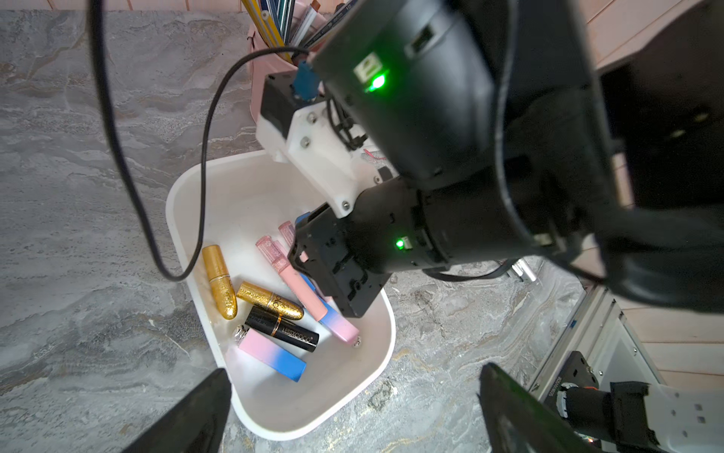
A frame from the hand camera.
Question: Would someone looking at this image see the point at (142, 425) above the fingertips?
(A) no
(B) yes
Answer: (A)

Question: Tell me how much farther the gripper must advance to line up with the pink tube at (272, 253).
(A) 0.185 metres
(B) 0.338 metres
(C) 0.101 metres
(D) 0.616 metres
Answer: (A)

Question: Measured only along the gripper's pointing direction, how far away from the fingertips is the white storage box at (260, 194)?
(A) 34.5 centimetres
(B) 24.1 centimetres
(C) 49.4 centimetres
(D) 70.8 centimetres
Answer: (B)

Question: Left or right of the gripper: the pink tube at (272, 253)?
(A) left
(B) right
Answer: (A)

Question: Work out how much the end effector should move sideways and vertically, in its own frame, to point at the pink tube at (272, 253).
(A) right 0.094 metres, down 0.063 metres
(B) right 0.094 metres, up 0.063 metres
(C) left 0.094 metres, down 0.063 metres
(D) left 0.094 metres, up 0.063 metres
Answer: (C)

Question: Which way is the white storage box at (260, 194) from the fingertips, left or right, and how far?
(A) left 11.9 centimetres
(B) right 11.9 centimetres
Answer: (A)

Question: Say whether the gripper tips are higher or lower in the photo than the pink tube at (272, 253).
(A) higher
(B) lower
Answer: (B)

